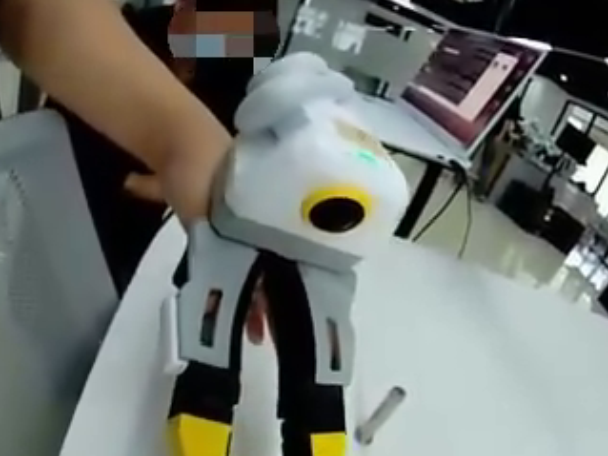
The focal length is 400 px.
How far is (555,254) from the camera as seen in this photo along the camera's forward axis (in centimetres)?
419.1

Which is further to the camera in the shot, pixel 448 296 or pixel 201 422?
pixel 448 296

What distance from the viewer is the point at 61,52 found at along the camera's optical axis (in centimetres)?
19.5

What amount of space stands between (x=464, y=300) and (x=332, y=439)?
0.445 metres

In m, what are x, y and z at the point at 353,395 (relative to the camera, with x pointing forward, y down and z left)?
(0.315, 0.138, -0.043)

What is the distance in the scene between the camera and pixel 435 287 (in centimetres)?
54.5

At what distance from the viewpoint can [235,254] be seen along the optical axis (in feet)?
0.576

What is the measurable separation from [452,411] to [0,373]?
0.372 metres

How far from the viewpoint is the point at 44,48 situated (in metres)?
0.194

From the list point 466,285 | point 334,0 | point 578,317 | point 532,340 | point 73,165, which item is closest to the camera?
point 73,165

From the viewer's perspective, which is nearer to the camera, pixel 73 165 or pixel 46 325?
pixel 46 325

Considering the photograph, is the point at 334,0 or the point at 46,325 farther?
the point at 334,0

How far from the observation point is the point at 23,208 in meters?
0.217

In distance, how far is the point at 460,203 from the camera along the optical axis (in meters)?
4.027

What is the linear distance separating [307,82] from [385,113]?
0.635 metres

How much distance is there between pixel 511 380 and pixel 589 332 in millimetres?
421

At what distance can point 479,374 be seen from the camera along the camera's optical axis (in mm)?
403

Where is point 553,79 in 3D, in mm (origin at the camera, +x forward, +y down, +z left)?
(4616, -2248, -3464)

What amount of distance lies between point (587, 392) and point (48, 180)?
700 mm

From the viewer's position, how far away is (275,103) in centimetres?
15.5

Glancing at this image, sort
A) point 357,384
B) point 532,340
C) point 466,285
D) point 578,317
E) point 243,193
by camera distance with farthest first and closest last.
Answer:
point 578,317 → point 466,285 → point 532,340 → point 357,384 → point 243,193

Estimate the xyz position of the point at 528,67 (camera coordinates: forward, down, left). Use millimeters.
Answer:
(552, -278, -365)

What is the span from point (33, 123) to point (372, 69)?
5230 millimetres
